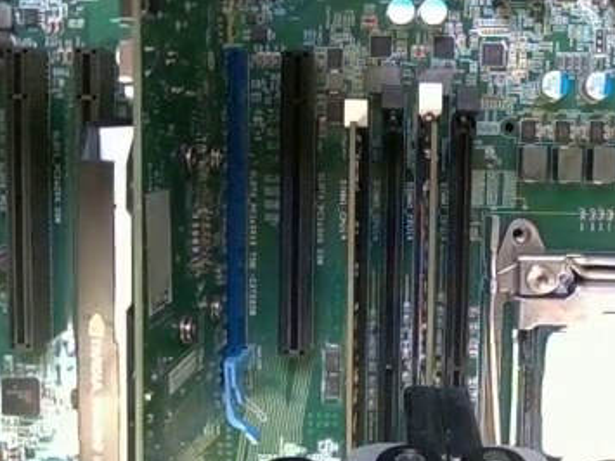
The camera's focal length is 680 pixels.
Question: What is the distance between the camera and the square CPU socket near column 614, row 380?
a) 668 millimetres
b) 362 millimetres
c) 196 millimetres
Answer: c)

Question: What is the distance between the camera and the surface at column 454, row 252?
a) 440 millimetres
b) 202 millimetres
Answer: b)

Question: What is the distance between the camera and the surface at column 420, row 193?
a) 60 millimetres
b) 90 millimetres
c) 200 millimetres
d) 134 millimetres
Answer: c)

